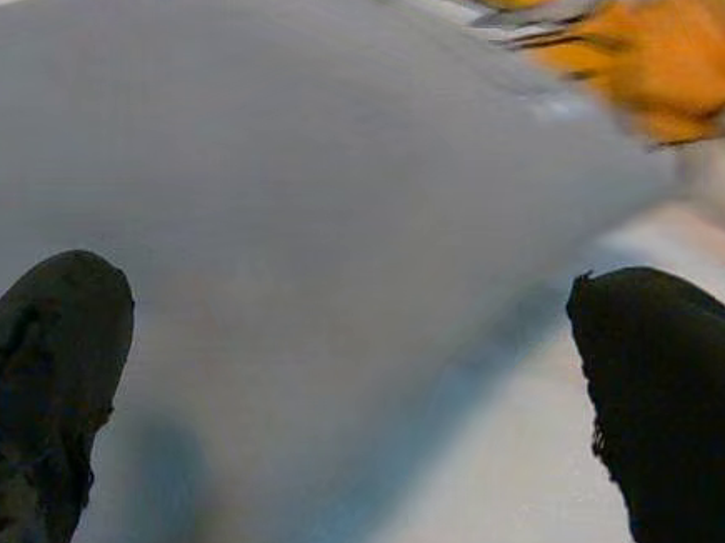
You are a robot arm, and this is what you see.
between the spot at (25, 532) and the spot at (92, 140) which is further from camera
the spot at (92, 140)
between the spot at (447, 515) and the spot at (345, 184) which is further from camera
the spot at (447, 515)
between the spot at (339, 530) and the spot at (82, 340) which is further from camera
the spot at (339, 530)
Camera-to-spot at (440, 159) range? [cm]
22cm
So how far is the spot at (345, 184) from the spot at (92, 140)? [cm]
7cm
